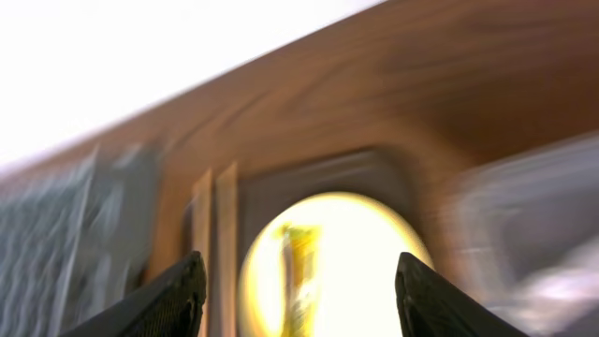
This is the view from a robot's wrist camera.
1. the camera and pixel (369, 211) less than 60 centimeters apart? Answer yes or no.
Yes.
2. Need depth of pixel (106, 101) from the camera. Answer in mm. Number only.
526
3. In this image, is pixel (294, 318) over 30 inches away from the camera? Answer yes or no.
No.
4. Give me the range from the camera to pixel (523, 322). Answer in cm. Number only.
22.8
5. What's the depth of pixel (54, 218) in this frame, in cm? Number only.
48.3
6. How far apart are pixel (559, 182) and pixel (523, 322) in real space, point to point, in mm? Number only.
115
